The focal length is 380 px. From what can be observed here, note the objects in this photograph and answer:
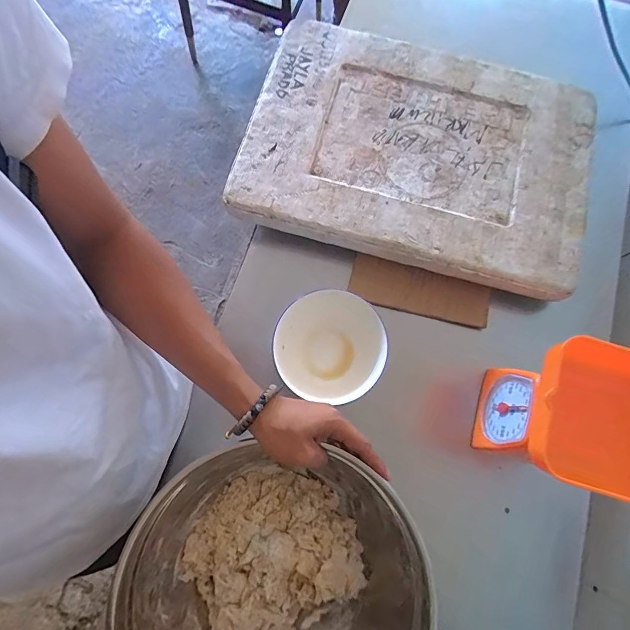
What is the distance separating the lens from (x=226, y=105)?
1598mm

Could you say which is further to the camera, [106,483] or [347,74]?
[347,74]

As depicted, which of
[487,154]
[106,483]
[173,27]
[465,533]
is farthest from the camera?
[173,27]

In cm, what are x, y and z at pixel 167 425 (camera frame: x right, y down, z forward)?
(-18.8, 14.0, 48.7)

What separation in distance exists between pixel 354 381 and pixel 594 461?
0.957 ft

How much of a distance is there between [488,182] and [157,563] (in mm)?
705

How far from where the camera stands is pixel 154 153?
61.38 inches

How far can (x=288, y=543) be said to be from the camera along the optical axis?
1.479 ft

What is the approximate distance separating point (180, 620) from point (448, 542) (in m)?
0.38

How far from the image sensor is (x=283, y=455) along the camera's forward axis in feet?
1.29

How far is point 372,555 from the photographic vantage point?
0.53 meters

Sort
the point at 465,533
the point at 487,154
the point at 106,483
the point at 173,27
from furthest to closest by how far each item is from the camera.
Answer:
the point at 173,27 > the point at 487,154 > the point at 465,533 > the point at 106,483

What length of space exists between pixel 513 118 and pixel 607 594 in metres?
0.78

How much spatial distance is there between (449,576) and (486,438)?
0.703ft

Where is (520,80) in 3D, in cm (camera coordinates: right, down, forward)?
(36.0, -41.1, 67.1)

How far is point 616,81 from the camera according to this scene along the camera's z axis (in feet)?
2.36

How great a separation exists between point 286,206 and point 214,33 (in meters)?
1.68

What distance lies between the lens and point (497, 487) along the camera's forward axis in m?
0.57

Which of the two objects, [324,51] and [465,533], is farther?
[324,51]

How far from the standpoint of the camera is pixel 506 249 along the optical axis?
0.58 m

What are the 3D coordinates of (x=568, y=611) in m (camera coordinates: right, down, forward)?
(0.316, 0.370, 0.478)

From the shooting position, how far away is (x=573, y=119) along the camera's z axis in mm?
636

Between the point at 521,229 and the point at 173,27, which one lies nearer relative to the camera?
the point at 521,229
